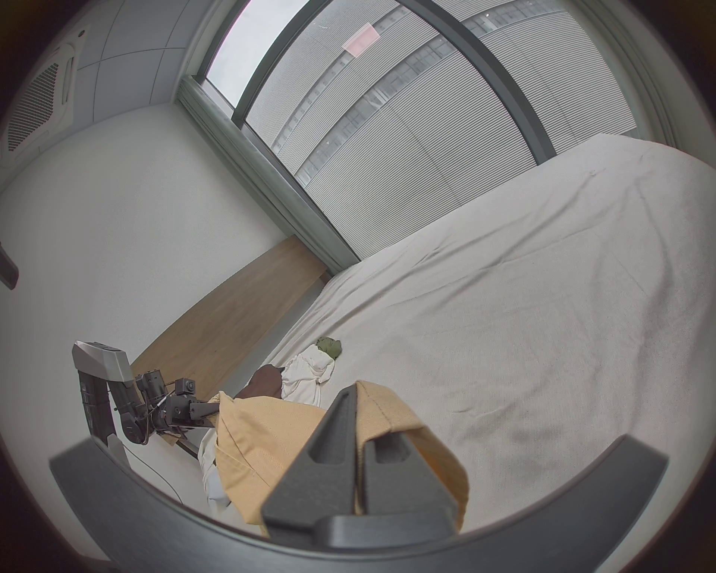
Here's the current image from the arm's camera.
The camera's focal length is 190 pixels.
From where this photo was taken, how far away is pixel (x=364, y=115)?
Approximately 92.2 cm.
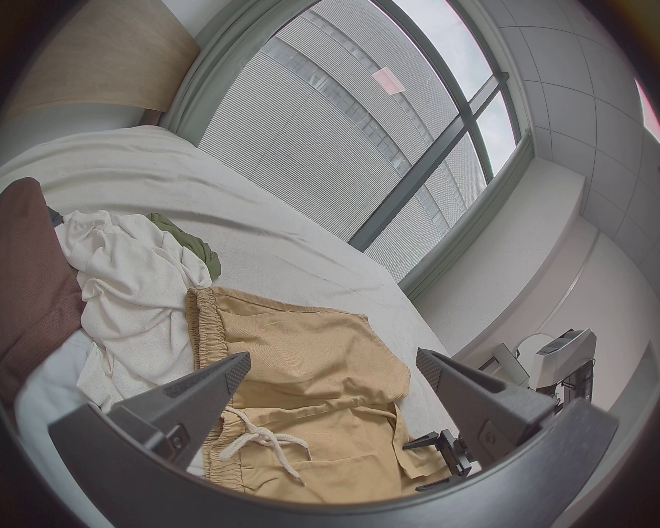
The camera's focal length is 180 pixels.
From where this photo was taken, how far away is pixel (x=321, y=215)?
Approximately 130.9 cm.
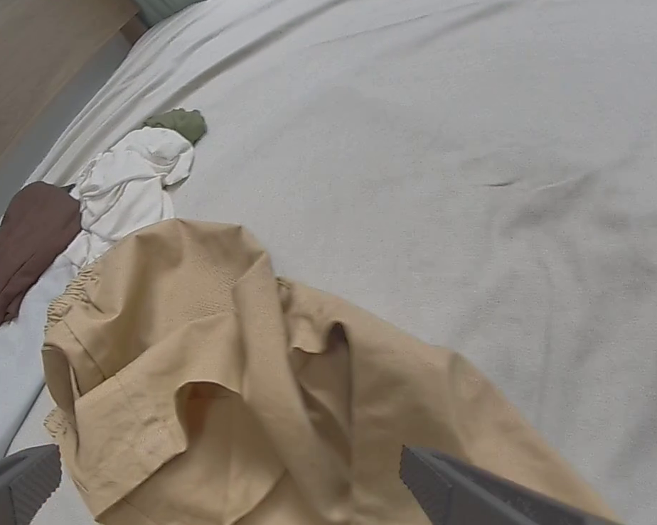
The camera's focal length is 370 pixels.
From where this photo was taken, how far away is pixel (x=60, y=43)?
Approximately 81.6 cm.
